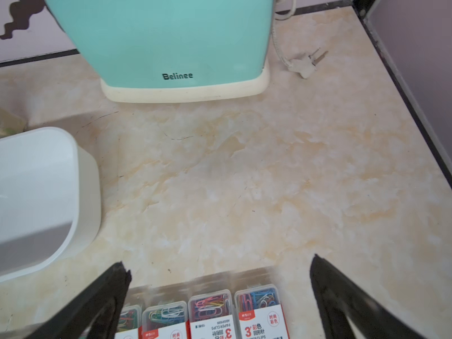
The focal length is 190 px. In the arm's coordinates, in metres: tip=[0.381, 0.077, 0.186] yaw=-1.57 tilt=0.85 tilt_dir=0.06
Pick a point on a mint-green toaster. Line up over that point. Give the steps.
Mint-green toaster: pixel (165, 51)
Going straight down, the gripper lands at: (228, 256)
Error right in the picture ≈ -0.078 m
Error up in the picture ≈ 0.229 m
Picture right, in the arm's axes = (cos(yaw), sin(yaw)) = (cos(-1.57), sin(-1.57)) = (0.001, -1.000)
Picture up, in the arm's axes = (-sin(yaw), cos(yaw)) = (1.000, 0.001)
Move = error right × picture right + error up × picture up = -0.078 × (0.001, -1.000) + 0.229 × (1.000, 0.001) = (0.229, 0.078) m
New position = tip + move = (0.381, 0.077) + (0.229, 0.078) = (0.610, 0.155) m
Distance to move = √(0.229² + 0.078²) = 0.242 m
Lined up before the move (within 0.02 m)? 0.242 ≥ 0.02, so no
